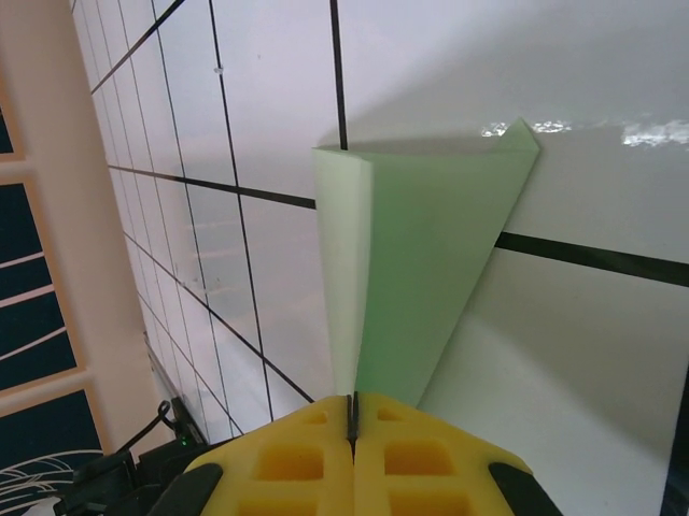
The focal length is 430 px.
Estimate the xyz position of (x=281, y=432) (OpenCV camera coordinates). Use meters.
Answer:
(-0.011, 0.029, 0.073)

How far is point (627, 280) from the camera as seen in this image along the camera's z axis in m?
0.078

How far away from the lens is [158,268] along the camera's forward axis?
47.3 centimetres

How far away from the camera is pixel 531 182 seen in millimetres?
88

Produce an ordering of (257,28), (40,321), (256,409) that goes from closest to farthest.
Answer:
1. (257,28)
2. (256,409)
3. (40,321)

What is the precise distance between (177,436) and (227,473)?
1.814 feet

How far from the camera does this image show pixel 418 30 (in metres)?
0.103

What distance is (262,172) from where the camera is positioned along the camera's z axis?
0.635 feet

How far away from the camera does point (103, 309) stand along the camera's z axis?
0.692 metres

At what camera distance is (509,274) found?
9.8 centimetres

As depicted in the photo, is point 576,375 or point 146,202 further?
point 146,202

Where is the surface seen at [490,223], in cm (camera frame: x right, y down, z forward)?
(3.1, -0.9, 9.1)

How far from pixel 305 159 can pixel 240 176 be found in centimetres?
6.8

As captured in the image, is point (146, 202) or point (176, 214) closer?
point (176, 214)

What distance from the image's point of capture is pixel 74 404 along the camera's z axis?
70.5 centimetres

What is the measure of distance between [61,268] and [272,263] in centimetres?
59.6

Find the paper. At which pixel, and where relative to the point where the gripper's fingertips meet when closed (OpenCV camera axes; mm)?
(426, 258), offset (15, -35, -4)

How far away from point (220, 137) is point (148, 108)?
0.161 meters
